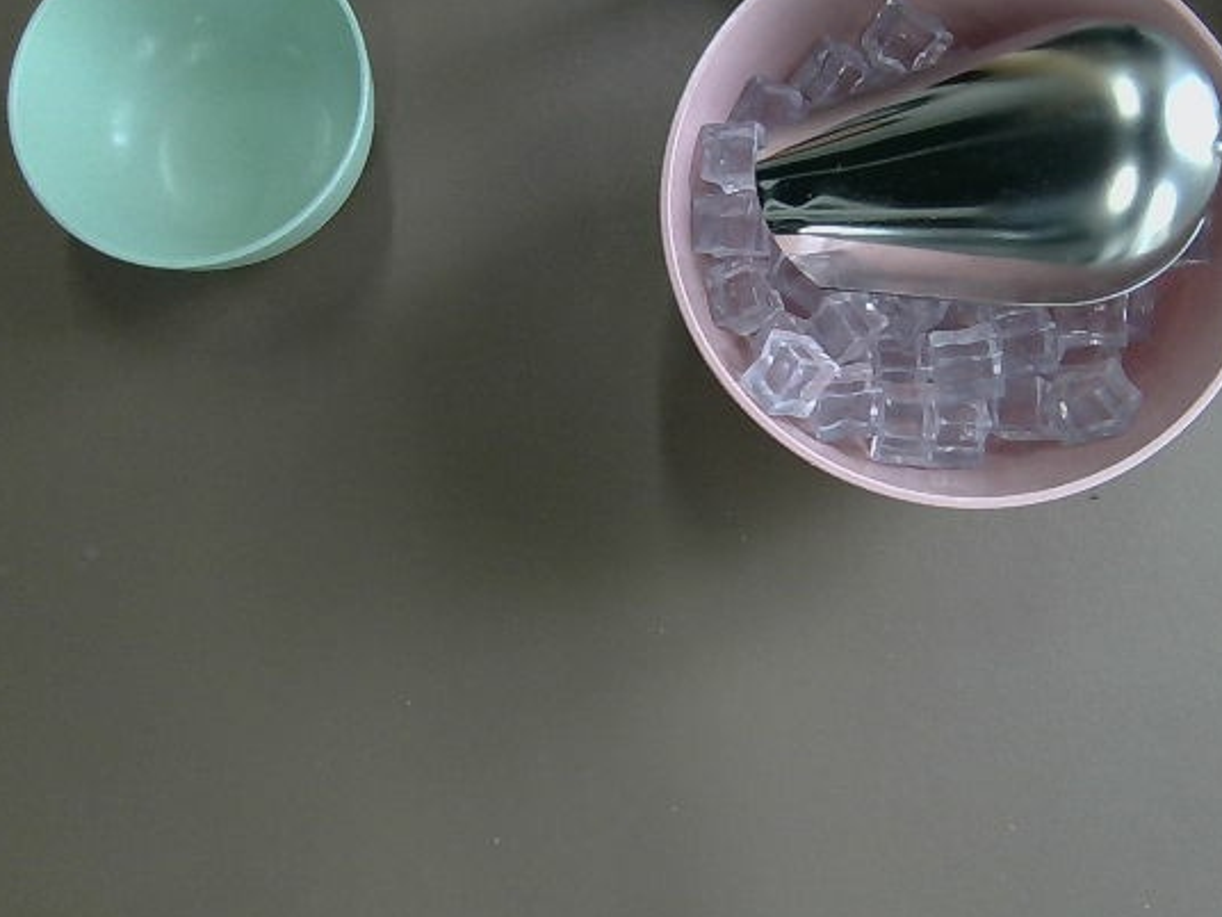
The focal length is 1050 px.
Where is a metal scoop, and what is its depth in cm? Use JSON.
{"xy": [1038, 169], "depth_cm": 32.8}
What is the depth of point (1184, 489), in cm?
42.5
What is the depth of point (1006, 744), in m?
0.414
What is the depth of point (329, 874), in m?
0.410
